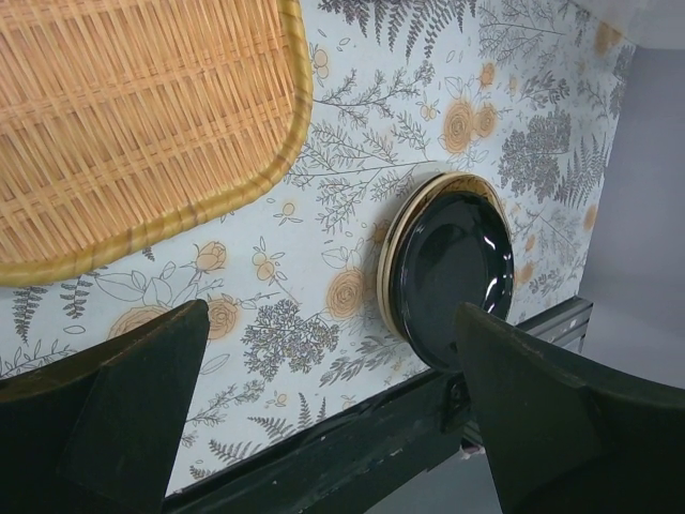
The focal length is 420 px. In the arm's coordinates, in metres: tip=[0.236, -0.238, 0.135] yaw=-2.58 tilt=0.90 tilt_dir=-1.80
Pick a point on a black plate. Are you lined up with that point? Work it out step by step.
Black plate: pixel (453, 259)
Spot straight below the gripper: (191, 247)
Error right in the picture ≈ 0.216 m
Error up in the picture ≈ -0.044 m
Picture right, in the arm's axes = (cos(yaw), sin(yaw)) = (cos(-2.58), sin(-2.58)) = (-0.846, -0.533)
Picture up, in the arm's axes = (-sin(yaw), cos(yaw)) = (0.533, -0.846)
Move = error right * picture right + error up * picture up = 0.216 * (-0.846, -0.533) + (-0.044) * (0.533, -0.846) = (-0.206, -0.078) m
Goal = tip + move = (0.236, -0.238) + (-0.206, -0.078) = (0.030, -0.316) m
Length of the move = sqrt((-0.206)^2 + (-0.078)^2) = 0.220 m
Lined up (within 0.02 m)? 0.220 >= 0.02, so no
